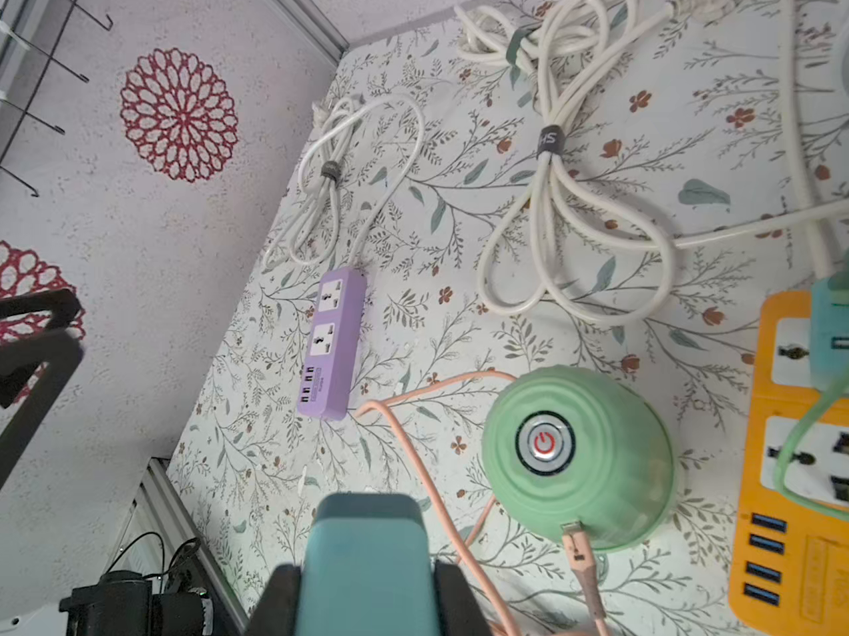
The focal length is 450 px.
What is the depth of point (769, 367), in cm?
23.5
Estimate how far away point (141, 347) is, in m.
0.722
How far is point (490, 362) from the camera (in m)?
0.383
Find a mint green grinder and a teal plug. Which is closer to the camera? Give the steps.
Mint green grinder: pixel (579, 456), depth ≈ 20.7 cm
Teal plug: pixel (845, 295), depth ≈ 17.9 cm
Comparison: 17.9 < 20.7
Closer: teal plug
